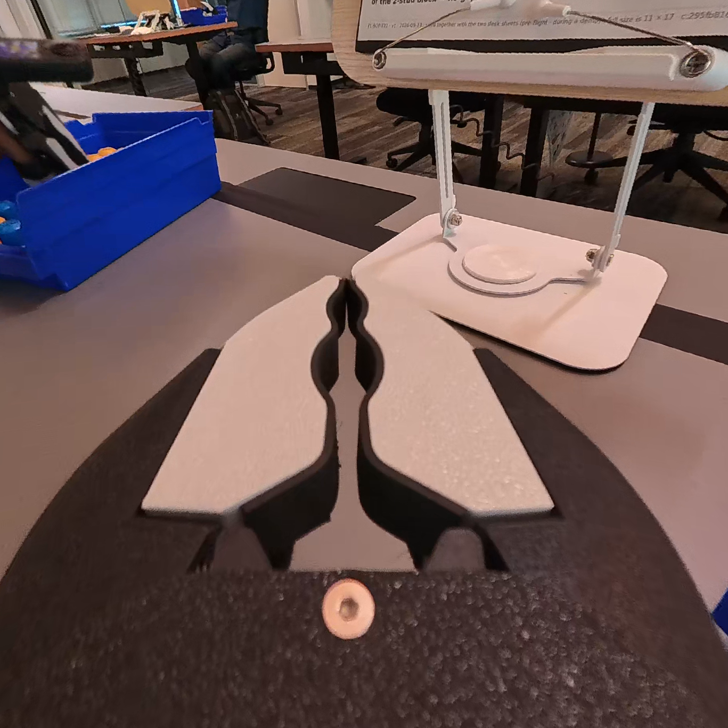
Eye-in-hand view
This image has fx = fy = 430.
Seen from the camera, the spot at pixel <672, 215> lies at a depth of 1847 mm.
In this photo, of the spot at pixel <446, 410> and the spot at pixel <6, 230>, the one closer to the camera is the spot at pixel <446, 410>.
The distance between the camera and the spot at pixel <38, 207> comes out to 343 mm.
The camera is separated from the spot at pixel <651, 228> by 408 mm.
